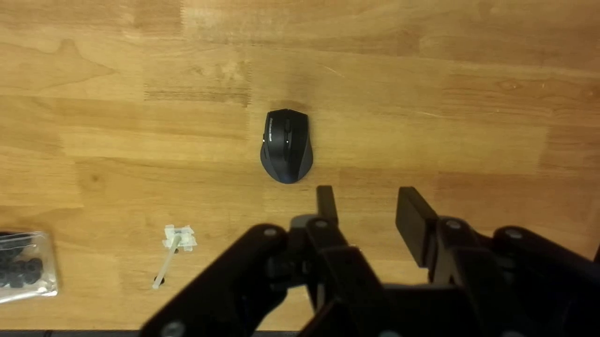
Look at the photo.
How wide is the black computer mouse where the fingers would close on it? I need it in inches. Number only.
2.6
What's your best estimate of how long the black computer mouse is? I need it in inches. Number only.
4.1
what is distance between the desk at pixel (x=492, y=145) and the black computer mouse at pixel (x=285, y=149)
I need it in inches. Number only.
11.7
